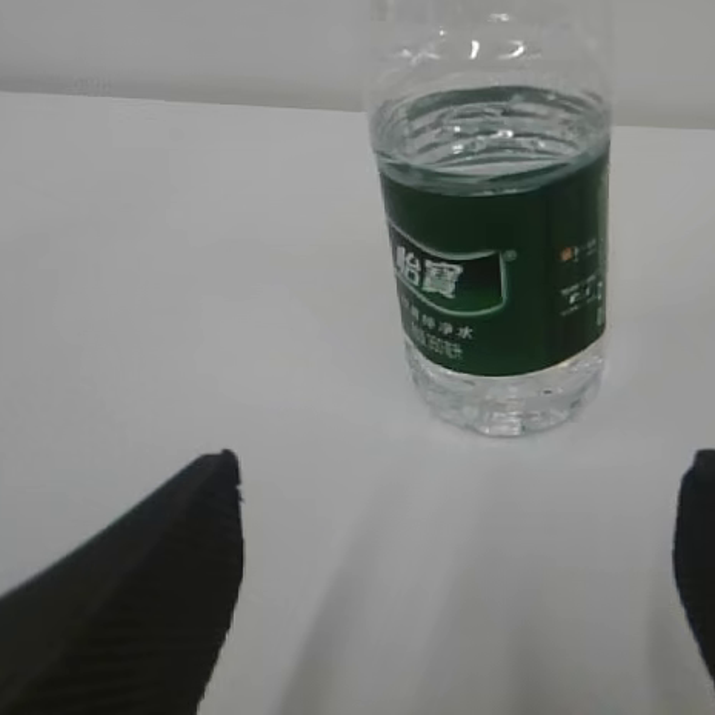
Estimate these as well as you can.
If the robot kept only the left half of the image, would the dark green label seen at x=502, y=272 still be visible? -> no
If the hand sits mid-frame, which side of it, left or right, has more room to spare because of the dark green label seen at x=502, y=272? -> left
